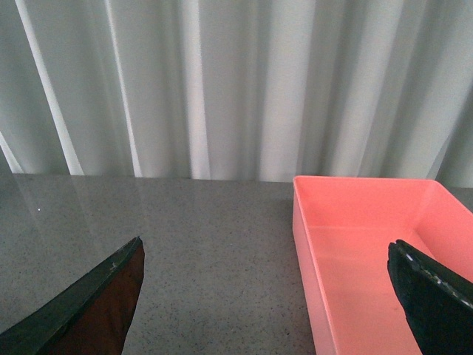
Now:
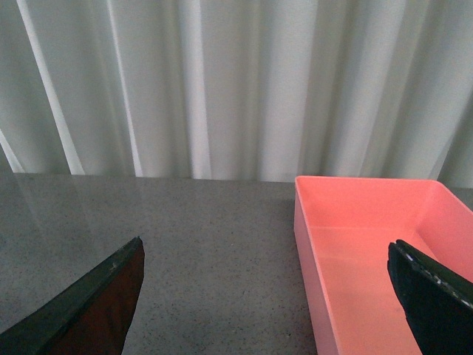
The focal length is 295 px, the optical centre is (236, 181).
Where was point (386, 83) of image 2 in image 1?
[384, 83]
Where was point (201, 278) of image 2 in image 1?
[200, 278]
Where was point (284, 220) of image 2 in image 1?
[283, 220]
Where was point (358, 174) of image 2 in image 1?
[357, 174]
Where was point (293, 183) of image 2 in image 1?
[291, 183]
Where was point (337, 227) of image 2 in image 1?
[335, 227]
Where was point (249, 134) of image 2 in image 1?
[248, 135]
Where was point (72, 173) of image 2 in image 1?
[71, 174]
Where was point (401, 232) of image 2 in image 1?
[399, 231]
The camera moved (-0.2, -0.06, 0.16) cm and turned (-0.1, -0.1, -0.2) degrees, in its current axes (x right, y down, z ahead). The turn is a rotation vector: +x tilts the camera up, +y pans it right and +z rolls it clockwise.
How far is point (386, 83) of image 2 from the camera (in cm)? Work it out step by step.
In image 1: (384, 83)
Lens distortion: small
With the camera's turn undone = (384, 83) rotated by (0.1, 0.1, 0.2) degrees = (385, 83)
Disparity in x = 385 - 386 = -1 px, too small to triangulate
Depth by eye ~ 56.1 cm
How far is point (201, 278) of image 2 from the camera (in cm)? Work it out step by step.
In image 1: (200, 278)
Lens distortion: small
With the camera's turn undone = (200, 278) rotated by (0.1, 0.1, 0.2) degrees = (200, 277)
Disparity in x = 200 - 201 = -1 px, too small to triangulate
Depth by eye ~ 44.0 cm
